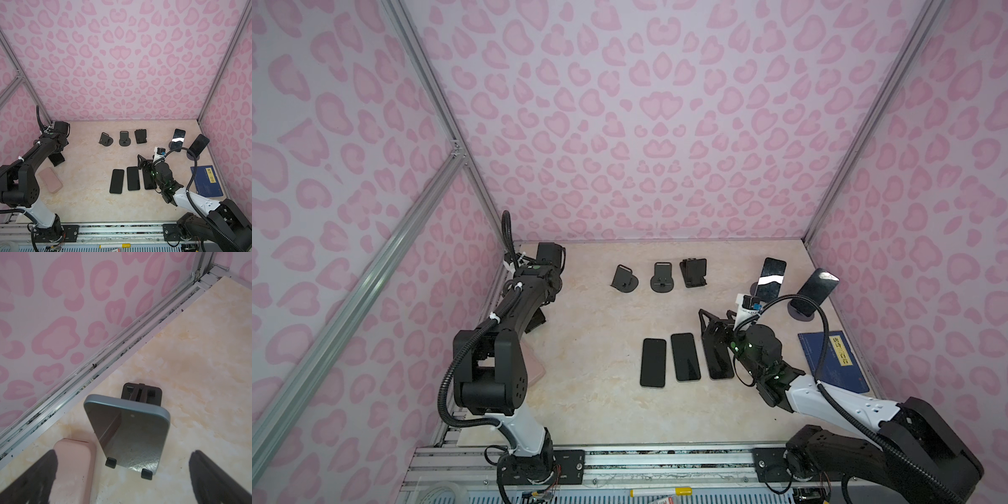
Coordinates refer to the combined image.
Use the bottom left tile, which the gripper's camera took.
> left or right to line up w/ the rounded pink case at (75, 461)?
left
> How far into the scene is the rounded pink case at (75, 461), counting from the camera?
I'd say 21.3cm.
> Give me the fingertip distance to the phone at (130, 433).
About 3.5cm from the phone at (130, 433).
